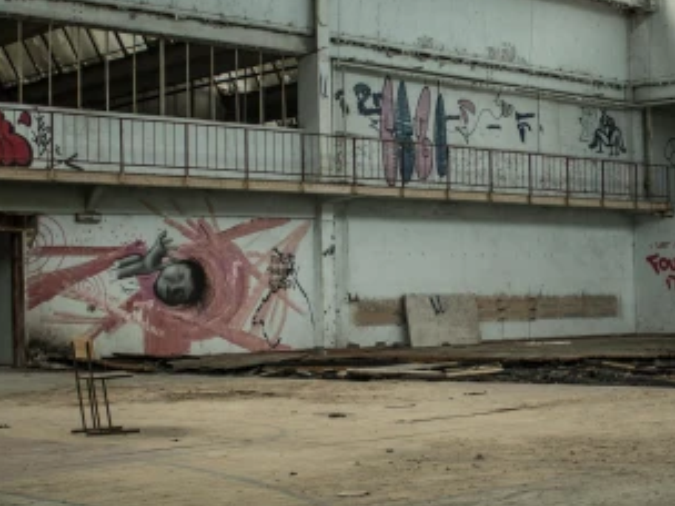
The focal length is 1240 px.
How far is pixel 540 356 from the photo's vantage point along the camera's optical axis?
767 inches

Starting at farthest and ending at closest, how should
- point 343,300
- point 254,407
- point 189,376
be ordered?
point 343,300 → point 189,376 → point 254,407

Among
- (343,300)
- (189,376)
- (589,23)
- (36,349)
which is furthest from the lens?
(589,23)

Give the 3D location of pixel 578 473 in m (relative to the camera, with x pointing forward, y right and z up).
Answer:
(7.07, 1.39, -1.27)

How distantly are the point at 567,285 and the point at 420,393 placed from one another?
58.9 ft

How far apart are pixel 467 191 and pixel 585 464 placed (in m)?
20.2

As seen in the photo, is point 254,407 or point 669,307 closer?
point 254,407

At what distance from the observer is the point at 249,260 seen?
969 inches

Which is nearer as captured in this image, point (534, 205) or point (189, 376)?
point (189, 376)

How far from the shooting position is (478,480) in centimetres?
696

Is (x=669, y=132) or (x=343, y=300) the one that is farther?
(x=669, y=132)

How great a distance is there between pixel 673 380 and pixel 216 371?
746 cm

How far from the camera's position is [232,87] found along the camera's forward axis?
2468 centimetres

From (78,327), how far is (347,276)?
635cm

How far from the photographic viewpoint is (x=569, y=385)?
47.0 ft

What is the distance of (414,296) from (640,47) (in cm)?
1048

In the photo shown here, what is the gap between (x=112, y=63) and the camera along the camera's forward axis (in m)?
22.8

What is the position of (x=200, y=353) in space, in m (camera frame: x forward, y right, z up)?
(23.80, -2.58, -1.92)

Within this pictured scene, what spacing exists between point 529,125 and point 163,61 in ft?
34.2

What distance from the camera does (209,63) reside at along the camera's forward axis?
2435 centimetres

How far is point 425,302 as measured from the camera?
27.5 metres

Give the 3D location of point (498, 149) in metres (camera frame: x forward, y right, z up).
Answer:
(29.30, 3.83, 2.45)

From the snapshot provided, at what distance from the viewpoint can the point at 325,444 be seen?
8952mm
